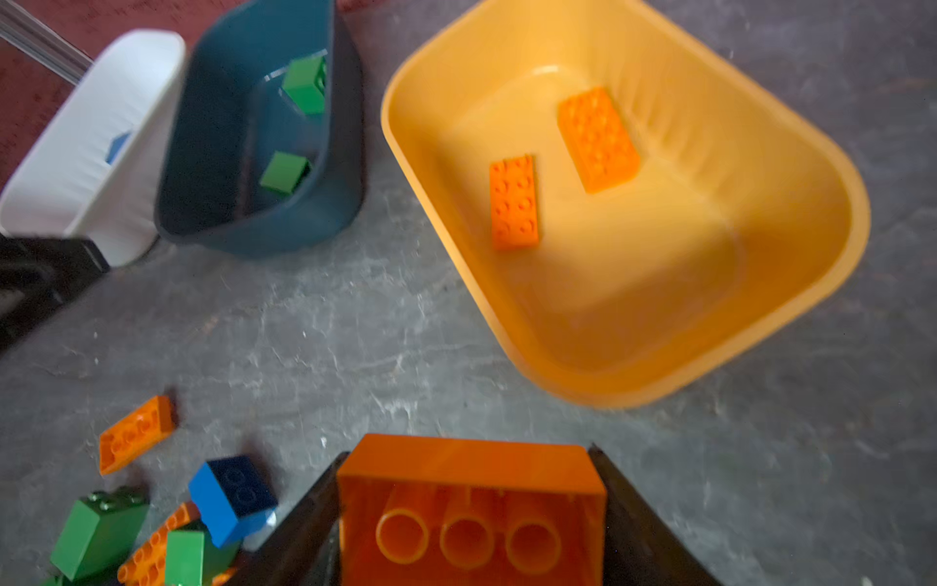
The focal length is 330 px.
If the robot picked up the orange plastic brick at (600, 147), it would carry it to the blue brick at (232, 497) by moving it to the left in the frame.
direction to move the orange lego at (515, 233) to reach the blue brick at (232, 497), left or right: left
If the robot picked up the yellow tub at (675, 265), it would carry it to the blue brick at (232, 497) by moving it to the left in the frame.
